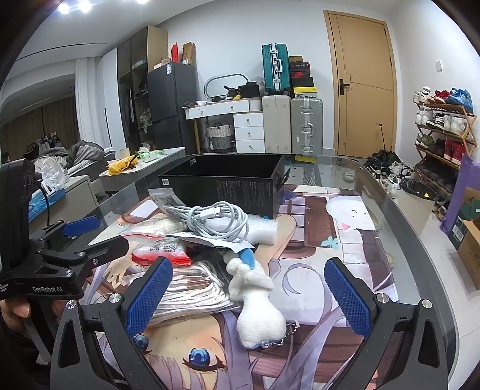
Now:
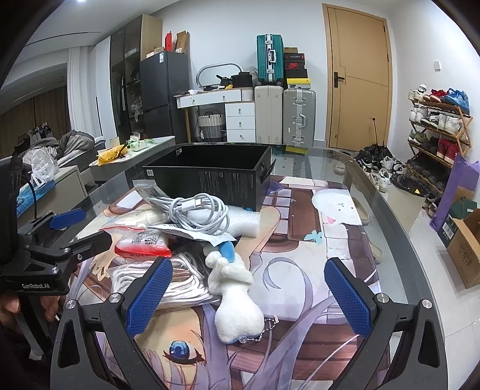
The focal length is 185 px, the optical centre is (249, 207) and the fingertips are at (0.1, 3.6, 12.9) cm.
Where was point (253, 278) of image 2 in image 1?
[274, 284]
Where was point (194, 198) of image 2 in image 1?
[213, 206]
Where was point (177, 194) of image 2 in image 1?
[195, 203]
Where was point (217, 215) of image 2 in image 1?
[237, 223]
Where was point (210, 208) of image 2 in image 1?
[230, 216]
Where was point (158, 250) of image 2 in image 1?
[177, 257]
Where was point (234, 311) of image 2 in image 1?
[257, 316]
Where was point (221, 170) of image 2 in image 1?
[238, 179]
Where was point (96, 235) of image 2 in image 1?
[113, 240]
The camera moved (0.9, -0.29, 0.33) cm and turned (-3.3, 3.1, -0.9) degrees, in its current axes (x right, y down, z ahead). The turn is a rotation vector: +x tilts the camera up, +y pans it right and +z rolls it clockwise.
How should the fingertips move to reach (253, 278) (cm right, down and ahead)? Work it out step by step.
Same point in image 1: (274, 284)
Lens distortion: small
Corrected for the turn = (274, 284) rotated by (3.3, -3.1, 0.9) degrees = (262, 272)
Shift in x = 262 - 253 = 9 px, too small to triangulate
Depth by eye ~ 17.1 cm
Right of the camera ~ 0.4 cm
Down from the camera ~ 6.9 cm
Offset = (right, down, depth) - fingertips = (0.4, 6.9, 17.1) - (0.1, 3.6, 12.9) = (0.3, 3.3, 4.2) cm
Between the fingers? no
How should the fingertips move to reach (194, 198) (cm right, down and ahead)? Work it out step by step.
Same point in image 1: (213, 206)
Lens distortion: small
Corrected for the turn = (213, 206) rotated by (3.3, -3.1, 0.9) degrees = (203, 195)
Shift in x = 203 - 194 = 9 px, too small to triangulate
Depth by eye ~ 18.5 cm
Right of the camera ~ -5.7 cm
Down from the camera ~ -1.0 cm
Offset = (right, down, depth) - fingertips = (-5.7, -1.0, 18.5) - (0.1, 3.6, 12.9) = (-5.8, -4.6, 5.6) cm
Between the fingers? no
